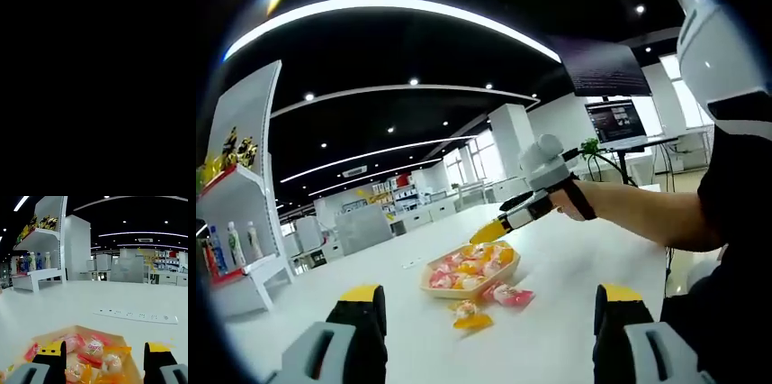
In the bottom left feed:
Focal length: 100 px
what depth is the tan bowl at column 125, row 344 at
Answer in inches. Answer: 6.1 inches
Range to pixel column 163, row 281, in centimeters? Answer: 173.3 centimeters
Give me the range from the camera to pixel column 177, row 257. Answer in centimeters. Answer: 430.4 centimeters
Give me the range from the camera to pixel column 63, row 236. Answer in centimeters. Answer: 94.0 centimeters
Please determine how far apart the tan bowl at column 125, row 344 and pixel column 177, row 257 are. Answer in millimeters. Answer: 6655 millimeters
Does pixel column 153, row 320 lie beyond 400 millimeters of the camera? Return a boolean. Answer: false
